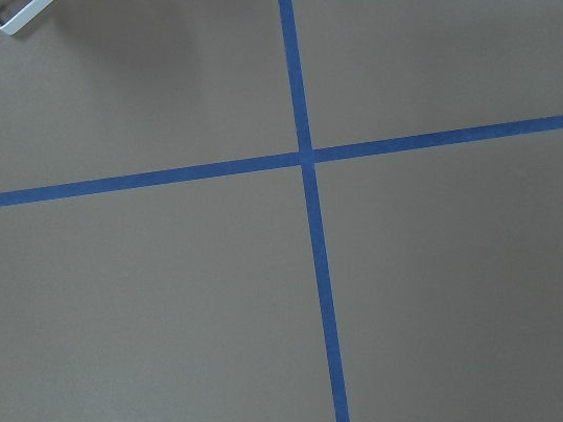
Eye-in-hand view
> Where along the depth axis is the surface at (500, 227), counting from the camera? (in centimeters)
35.9
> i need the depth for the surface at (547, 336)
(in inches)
14.2
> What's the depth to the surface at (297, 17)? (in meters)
0.356
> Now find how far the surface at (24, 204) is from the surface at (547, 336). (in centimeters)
40.3
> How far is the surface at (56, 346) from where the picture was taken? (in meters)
0.371
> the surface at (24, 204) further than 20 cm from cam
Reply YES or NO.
YES
